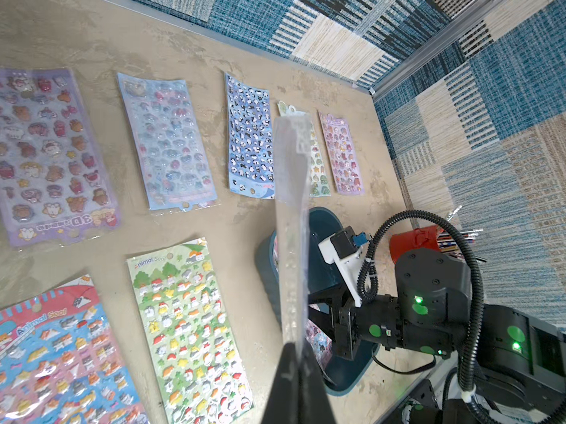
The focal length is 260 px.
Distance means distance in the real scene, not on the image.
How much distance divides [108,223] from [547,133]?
810mm

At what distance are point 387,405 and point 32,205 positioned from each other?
0.61 metres

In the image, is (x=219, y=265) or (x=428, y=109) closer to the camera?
(x=219, y=265)

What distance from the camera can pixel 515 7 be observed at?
532 mm

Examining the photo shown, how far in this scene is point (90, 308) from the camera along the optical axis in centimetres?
28.7

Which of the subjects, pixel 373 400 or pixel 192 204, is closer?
pixel 192 204

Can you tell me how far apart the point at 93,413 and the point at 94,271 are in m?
0.13

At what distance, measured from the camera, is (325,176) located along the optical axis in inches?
21.74

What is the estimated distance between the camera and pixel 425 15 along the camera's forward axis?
1.919 ft

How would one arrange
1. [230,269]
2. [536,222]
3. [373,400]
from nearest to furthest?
[230,269], [373,400], [536,222]

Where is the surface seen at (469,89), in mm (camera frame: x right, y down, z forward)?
(472, -292, 613)

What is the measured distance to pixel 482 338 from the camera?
228 millimetres

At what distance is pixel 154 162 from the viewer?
0.36 meters

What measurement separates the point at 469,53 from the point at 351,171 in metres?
0.41

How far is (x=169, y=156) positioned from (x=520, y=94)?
28.90 inches

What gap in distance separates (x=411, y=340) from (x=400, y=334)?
0.01 metres

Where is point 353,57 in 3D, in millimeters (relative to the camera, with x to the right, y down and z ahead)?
(187, -385, 662)

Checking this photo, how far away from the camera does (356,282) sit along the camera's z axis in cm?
30.9

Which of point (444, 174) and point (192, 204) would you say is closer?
point (192, 204)

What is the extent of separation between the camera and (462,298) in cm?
22.2

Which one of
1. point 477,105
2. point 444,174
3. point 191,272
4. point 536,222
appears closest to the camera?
point 191,272

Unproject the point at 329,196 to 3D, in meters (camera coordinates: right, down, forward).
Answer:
(0.101, -0.032, 0.543)

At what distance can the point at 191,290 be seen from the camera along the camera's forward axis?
34.8 centimetres
